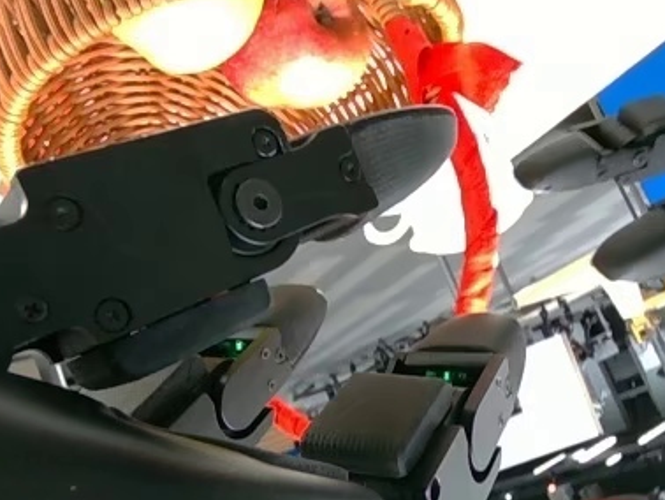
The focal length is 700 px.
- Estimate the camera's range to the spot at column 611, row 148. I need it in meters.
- Looks like 0.324 m.
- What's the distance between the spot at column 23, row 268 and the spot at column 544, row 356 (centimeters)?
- It comes to 181.6 cm.
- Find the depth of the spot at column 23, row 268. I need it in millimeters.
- I'd estimate 76 mm.
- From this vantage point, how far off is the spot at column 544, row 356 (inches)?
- Its depth is about 69.7 in.
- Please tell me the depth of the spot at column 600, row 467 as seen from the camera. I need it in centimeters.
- I'd estimate 526.3 cm.
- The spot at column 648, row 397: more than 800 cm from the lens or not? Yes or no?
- No
